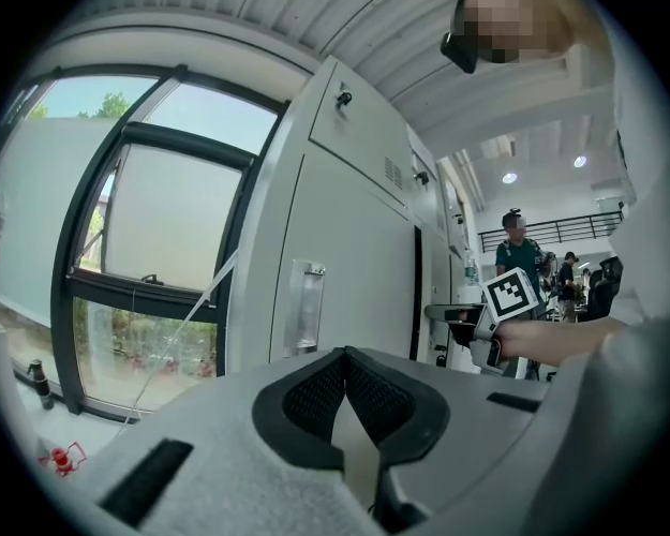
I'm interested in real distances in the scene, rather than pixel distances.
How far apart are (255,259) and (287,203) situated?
0.243 ft

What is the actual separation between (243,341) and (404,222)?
1.146 ft

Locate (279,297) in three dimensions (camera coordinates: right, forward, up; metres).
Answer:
(-0.057, 0.160, -0.030)

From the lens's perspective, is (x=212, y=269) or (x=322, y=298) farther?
(x=212, y=269)

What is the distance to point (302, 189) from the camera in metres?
0.185

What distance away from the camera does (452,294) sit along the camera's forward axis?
0.507 metres

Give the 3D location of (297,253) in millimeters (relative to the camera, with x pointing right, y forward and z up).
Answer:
(-42, 176, 16)

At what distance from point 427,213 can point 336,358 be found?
47.5cm

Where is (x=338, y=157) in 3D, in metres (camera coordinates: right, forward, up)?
(0.005, 0.226, 0.175)

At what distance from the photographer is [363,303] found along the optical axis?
0.231m

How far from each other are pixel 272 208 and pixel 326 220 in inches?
2.73

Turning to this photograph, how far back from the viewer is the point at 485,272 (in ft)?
13.107

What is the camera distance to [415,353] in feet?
0.999

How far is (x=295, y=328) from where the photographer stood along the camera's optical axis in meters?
0.167

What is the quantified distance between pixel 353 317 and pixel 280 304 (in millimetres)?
104

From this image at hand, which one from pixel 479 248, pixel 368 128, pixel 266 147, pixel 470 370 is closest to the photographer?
pixel 368 128

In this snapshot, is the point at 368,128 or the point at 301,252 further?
the point at 368,128

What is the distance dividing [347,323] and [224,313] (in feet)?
2.388

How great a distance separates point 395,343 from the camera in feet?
0.896

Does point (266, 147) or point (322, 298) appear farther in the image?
point (266, 147)

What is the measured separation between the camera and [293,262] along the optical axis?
17.3cm

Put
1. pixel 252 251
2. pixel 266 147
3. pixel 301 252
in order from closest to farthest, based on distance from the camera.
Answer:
pixel 252 251, pixel 301 252, pixel 266 147

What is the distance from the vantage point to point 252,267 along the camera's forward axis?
147mm
